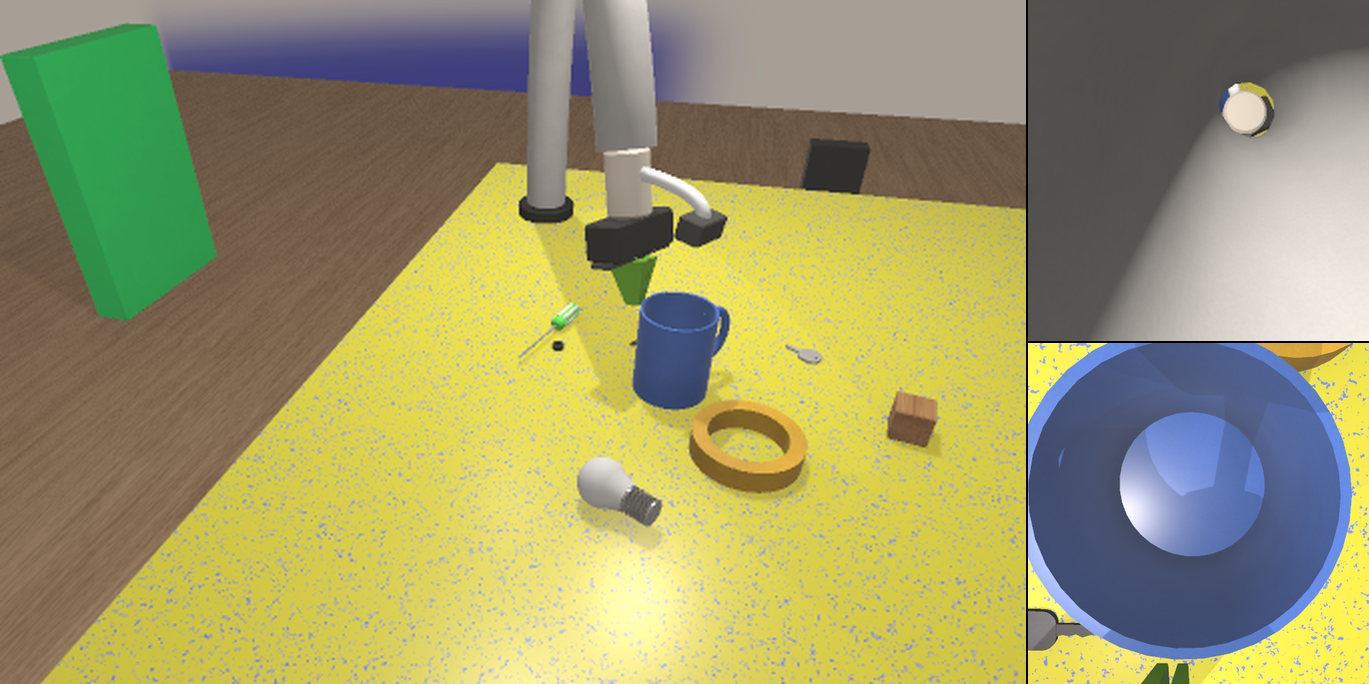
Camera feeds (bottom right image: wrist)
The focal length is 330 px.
You're trying to reach the key at [1042, 629]. Move left or right?
[A] left [B] right
A
What distance separates the mug at [1176, 493] from the camera?
[A] 9.2 cm [B] 17.1 cm
B
remaining fingertip advance to the key at [1042, 629]?
[A] 6.1 cm [B] 11.5 cm
A
